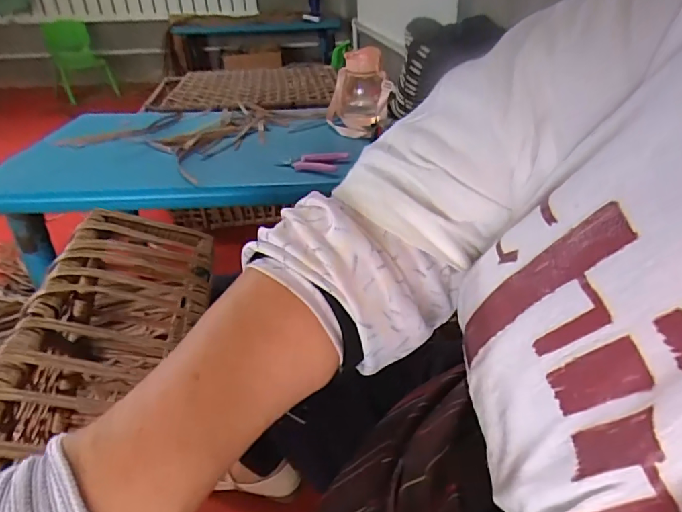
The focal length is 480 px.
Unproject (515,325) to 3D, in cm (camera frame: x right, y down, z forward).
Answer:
(7.4, 2.9, 19.7)

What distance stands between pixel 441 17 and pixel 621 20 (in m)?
1.63

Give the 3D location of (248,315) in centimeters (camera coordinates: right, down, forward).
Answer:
(-4.4, 2.8, 23.0)

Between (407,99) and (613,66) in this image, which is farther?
(407,99)

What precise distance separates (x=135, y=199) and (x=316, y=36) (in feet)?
4.92

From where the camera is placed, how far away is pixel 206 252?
541mm

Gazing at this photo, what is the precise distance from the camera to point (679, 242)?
0.15 meters

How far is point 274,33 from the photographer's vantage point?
6.948ft

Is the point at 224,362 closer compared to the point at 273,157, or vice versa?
the point at 224,362

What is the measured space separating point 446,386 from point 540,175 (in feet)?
0.85

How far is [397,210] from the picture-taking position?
247 mm

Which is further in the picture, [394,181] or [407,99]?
[407,99]

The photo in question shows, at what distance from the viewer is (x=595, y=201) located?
174 millimetres

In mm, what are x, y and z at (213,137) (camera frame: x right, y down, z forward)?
(-290, -270, 1107)

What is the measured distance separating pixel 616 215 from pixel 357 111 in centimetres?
98.0

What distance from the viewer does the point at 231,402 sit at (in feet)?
0.67

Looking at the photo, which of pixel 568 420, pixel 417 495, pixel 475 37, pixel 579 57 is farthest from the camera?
pixel 475 37

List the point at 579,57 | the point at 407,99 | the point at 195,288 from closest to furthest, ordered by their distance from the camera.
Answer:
the point at 579,57, the point at 195,288, the point at 407,99

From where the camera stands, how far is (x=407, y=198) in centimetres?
24.8

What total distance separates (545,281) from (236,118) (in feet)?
3.72

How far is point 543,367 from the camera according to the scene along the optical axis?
0.18 meters

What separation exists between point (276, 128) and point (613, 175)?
1050mm

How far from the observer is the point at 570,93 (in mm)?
196
